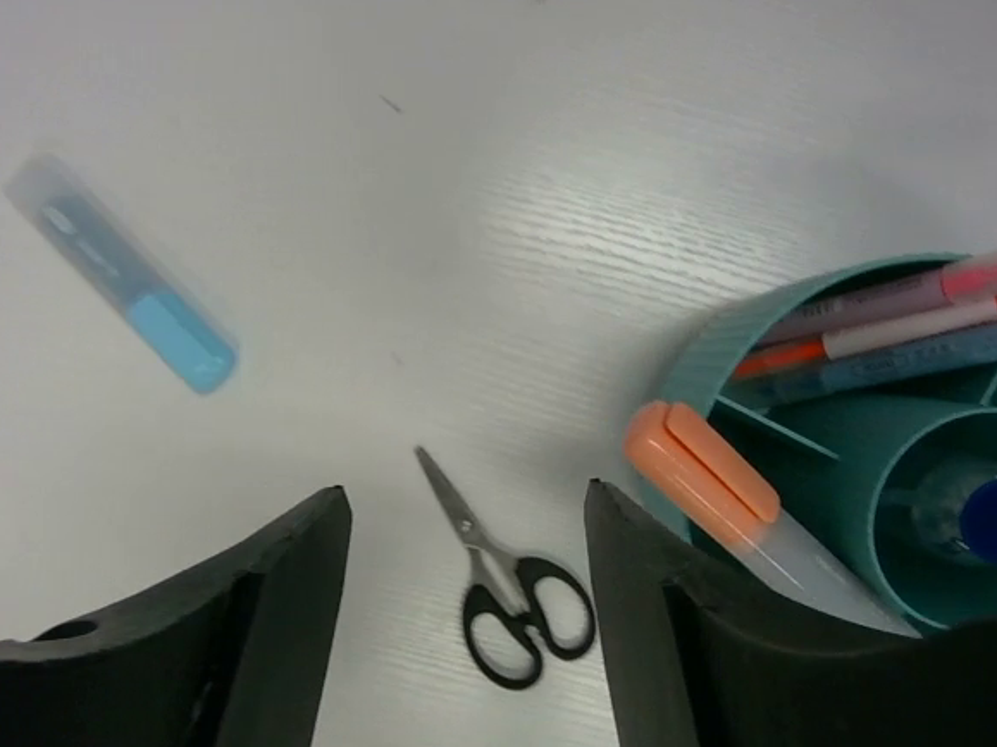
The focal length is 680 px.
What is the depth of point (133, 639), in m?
0.067
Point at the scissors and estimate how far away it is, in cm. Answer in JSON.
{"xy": [484, 598], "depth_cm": 30.2}
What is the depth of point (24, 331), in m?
0.296
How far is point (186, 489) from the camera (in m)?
0.302
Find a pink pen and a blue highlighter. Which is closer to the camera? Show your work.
Pink pen: at (982, 276), depth: about 19.6 cm
Blue highlighter: at (167, 322), depth: about 28.1 cm
Comparison: 19.6 < 28.1
Closer to the camera: pink pen
